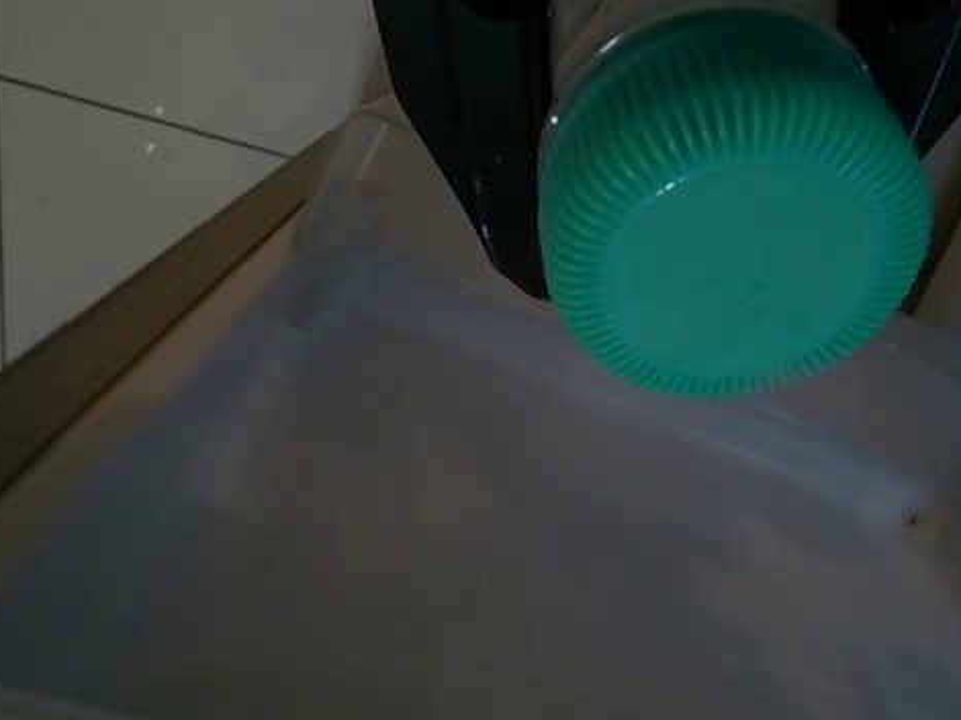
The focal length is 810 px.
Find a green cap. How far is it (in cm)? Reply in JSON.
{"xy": [739, 205], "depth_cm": 6.4}
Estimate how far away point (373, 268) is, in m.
0.40
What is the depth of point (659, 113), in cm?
6.2
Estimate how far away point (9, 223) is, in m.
0.72
